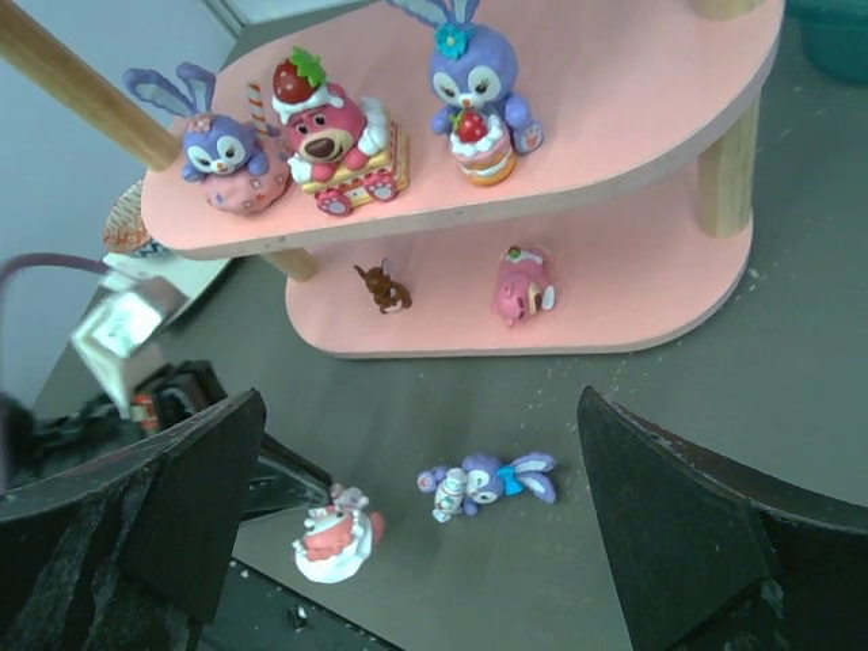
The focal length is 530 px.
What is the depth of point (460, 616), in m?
0.354
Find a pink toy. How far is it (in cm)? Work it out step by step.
Position in the image: (525, 292)
Opposite edges: (523, 250), (523, 320)
Apparent span = 320 - 250 = 70 px
Real span ≈ 5.2 cm
Depth = focal length · real span / apparent span = 530 · 5.2 / 70 = 39.4 cm
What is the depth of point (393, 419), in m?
0.440
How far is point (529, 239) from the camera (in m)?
0.418
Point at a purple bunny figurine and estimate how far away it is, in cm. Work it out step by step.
Position in the image: (475, 61)
Opposite edges: (431, 86), (515, 56)
Apparent span = √((515 - 431)² + (86 - 56)²) = 89 px
Real span ≈ 3.5 cm
Depth = focal length · real span / apparent span = 530 · 3.5 / 89 = 20.8 cm
